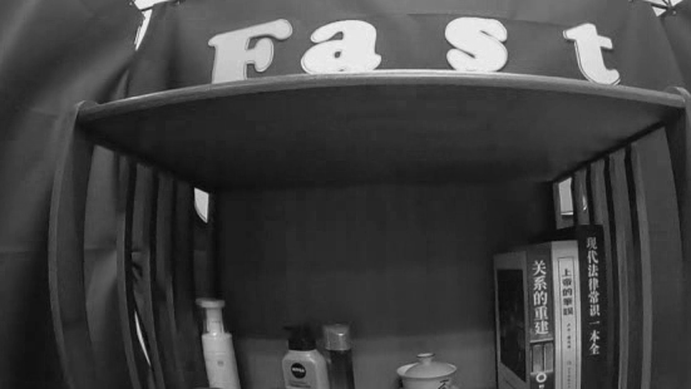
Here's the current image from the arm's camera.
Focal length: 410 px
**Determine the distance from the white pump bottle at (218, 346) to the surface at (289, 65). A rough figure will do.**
835 mm

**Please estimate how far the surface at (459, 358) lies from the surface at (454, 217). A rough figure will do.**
252 mm

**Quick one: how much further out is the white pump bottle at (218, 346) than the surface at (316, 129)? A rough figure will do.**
106 mm

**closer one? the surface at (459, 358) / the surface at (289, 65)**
the surface at (459, 358)

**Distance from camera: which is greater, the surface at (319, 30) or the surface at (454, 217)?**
the surface at (319, 30)

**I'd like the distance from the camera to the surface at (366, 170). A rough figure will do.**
550 mm

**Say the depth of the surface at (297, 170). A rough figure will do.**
545 mm

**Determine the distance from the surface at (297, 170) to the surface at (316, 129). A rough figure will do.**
145 mm

